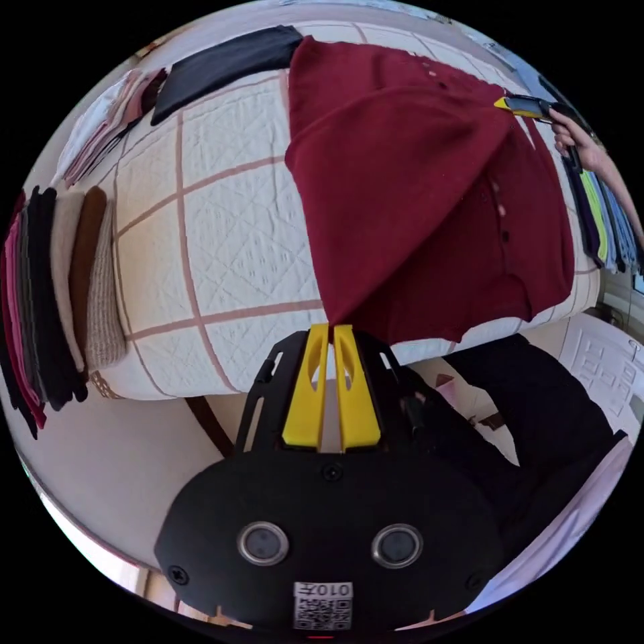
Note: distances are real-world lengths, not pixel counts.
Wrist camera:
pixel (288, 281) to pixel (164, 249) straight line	25.8 cm
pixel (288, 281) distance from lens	27.5 cm
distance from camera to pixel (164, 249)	25.8 cm
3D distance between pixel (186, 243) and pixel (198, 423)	148.9 cm
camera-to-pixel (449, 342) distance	32.6 cm
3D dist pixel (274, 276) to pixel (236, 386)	24.5 cm
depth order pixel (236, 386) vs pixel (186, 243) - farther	Pixel (236, 386)
